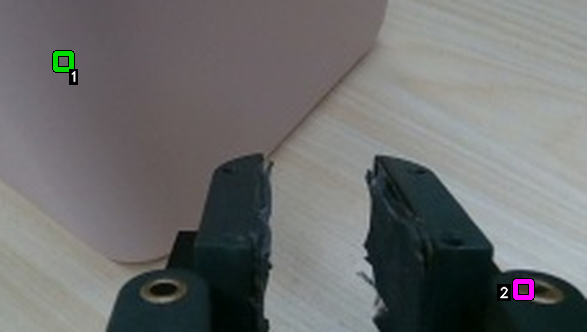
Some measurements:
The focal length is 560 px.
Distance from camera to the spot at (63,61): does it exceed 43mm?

Yes

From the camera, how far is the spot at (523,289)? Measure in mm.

Close to 73mm.

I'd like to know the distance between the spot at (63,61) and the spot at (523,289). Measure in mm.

Approximately 89mm.

